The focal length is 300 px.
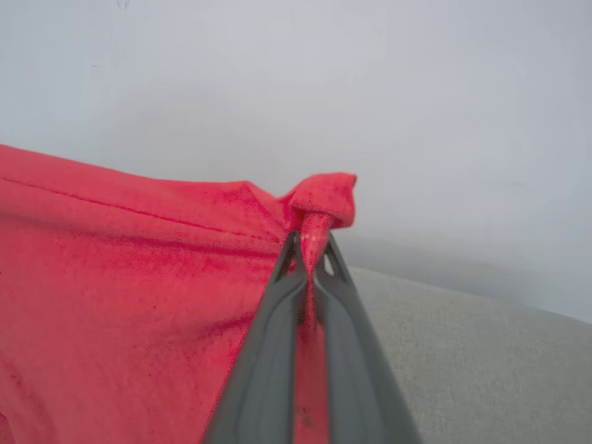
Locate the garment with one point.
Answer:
(35, 246)

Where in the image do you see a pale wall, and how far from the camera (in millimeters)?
(467, 92), 338 millimeters

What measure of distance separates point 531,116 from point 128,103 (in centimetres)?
58.0

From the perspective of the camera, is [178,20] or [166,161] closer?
[178,20]

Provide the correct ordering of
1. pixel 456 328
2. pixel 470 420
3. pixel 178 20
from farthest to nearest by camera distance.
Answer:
pixel 178 20 > pixel 456 328 > pixel 470 420

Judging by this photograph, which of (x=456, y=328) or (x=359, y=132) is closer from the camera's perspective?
(x=456, y=328)

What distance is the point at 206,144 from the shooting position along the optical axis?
513mm

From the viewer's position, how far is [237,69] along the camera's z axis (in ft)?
1.308

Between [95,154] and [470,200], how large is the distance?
2.329 ft

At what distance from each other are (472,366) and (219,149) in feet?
1.515

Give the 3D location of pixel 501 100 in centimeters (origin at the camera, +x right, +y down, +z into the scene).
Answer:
(23.7, -14.1, 33.1)

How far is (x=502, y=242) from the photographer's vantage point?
48.2 cm

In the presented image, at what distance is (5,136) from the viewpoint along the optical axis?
681 millimetres

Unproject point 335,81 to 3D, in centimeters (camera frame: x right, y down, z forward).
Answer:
(5.0, -17.7, 37.4)

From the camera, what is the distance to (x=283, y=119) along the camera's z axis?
435 mm

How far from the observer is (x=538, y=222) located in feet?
1.424

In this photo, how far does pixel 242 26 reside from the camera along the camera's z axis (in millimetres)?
356

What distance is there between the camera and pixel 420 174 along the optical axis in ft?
1.427

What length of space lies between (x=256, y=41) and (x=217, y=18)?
0.051 metres
